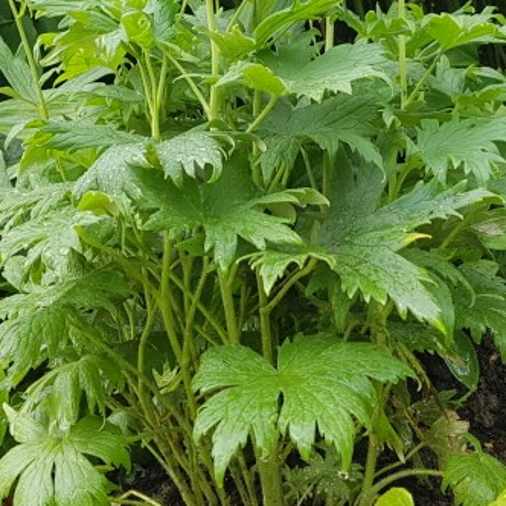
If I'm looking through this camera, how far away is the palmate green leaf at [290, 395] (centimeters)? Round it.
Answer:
93 centimetres.
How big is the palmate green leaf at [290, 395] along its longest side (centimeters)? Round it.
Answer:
13 centimetres.
